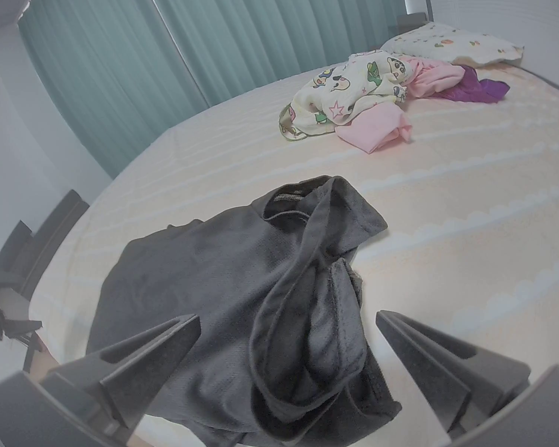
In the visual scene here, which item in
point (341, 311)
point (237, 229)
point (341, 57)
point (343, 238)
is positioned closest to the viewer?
point (341, 311)

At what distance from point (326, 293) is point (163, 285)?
14.3 centimetres

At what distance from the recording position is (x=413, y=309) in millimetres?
109

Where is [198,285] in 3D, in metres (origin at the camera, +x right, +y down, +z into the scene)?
(-0.066, 0.051, 0.148)

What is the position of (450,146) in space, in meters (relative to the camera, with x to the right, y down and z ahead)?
(0.226, -0.101, 0.191)

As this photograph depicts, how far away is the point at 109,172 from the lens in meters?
1.841

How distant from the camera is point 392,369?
0.090 metres

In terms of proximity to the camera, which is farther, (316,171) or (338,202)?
(316,171)

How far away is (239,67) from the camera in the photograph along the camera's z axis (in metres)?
1.184

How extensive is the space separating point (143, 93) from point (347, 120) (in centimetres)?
188.5

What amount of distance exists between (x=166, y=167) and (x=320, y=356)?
0.600m

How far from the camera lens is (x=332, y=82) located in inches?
9.89

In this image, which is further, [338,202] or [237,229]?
[237,229]

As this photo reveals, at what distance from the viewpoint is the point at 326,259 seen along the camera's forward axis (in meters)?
0.141

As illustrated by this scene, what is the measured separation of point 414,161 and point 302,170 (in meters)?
0.144

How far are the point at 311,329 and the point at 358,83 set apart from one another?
1.029 ft

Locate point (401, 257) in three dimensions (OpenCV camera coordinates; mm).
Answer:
(96, 27, 137)

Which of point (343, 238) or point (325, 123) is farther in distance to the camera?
point (325, 123)

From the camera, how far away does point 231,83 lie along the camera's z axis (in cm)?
127.3

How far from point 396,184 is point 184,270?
0.749 feet

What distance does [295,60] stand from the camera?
1.144 m

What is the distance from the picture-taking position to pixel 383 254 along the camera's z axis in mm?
144

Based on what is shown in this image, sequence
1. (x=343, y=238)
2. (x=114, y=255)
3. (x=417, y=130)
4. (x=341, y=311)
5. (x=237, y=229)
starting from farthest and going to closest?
(x=114, y=255) > (x=417, y=130) > (x=237, y=229) > (x=343, y=238) > (x=341, y=311)
